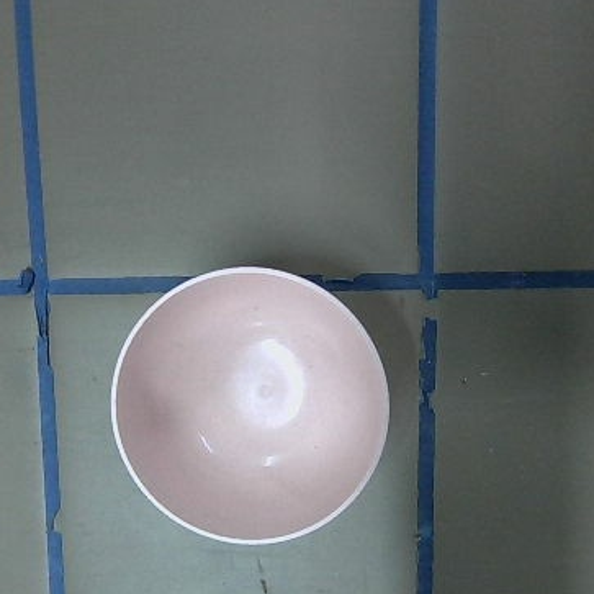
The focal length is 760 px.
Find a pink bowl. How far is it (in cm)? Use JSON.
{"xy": [249, 398], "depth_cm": 46.6}
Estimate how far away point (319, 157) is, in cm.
44.8
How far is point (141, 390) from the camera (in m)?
0.432
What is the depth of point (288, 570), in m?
0.486
